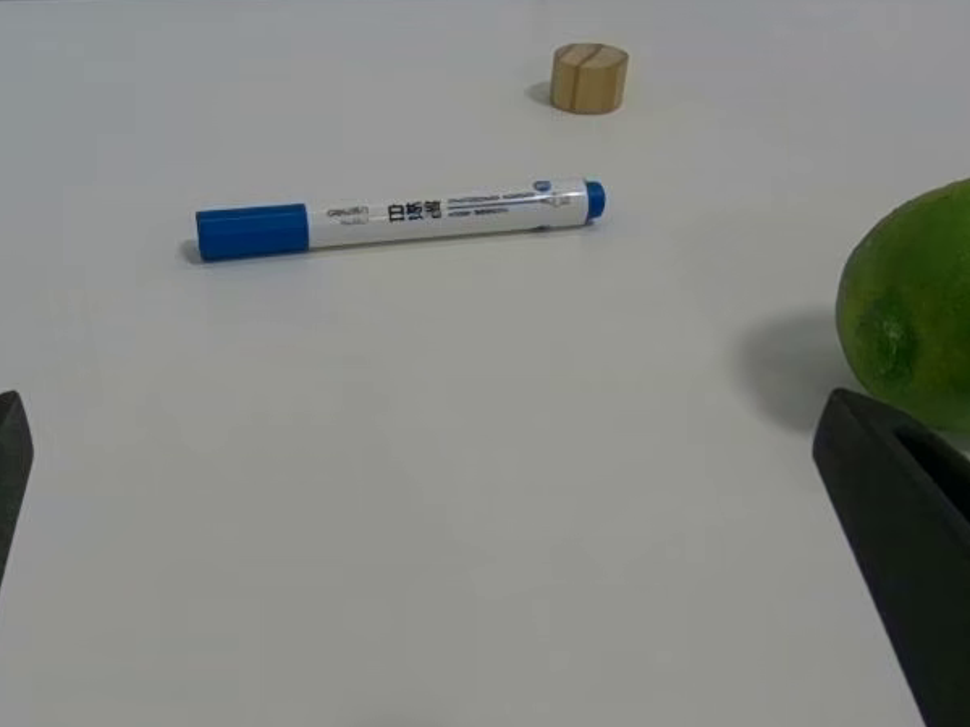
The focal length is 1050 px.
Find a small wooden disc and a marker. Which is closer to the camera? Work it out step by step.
Small wooden disc: pixel (590, 67), depth ≈ 44.0 cm
Marker: pixel (540, 204), depth ≈ 36.3 cm
Comparison: 36.3 < 44.0
Closer: marker
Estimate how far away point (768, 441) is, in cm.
28.3
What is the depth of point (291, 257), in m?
0.362
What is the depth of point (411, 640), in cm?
23.5
